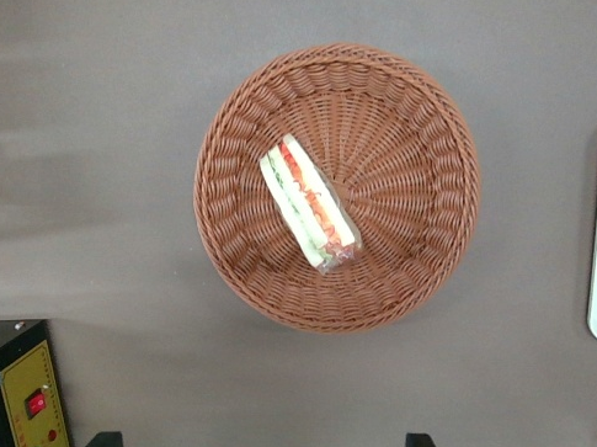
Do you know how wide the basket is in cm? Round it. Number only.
29
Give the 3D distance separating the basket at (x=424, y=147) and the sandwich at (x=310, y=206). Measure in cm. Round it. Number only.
16
